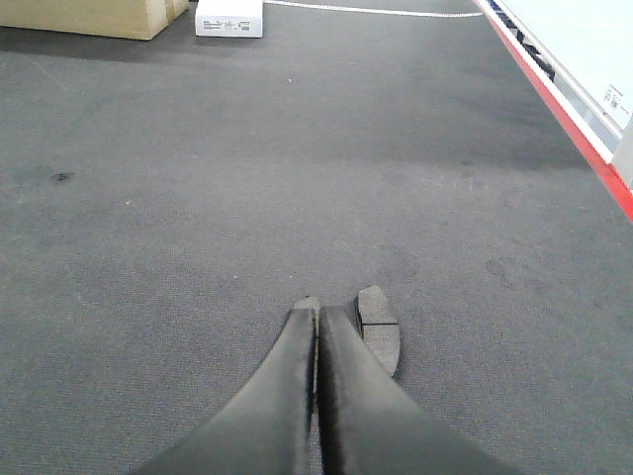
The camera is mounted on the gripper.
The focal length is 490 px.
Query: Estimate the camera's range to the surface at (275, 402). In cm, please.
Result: About 8.1 centimetres.
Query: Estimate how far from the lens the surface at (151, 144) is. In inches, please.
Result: About 26.8 inches.
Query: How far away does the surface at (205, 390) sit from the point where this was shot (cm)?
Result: About 39.4 centimetres.
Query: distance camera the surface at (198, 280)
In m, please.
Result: About 0.485 metres.
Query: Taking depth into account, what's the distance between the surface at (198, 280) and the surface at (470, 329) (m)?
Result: About 0.264 metres.
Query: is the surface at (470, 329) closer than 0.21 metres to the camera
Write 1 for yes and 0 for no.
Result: 0
